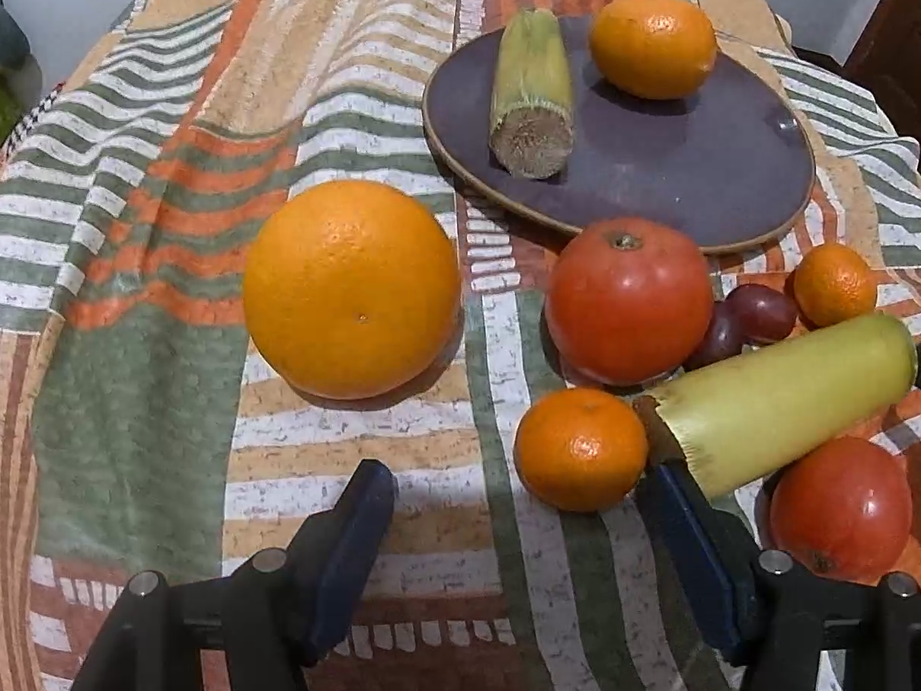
Work out whether the dark purple plate or the striped patchwork blanket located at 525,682 is the more distant one.
the dark purple plate
For a two-finger grasp, how wide is the large tomato located at 631,297 in m?
about 0.047 metres
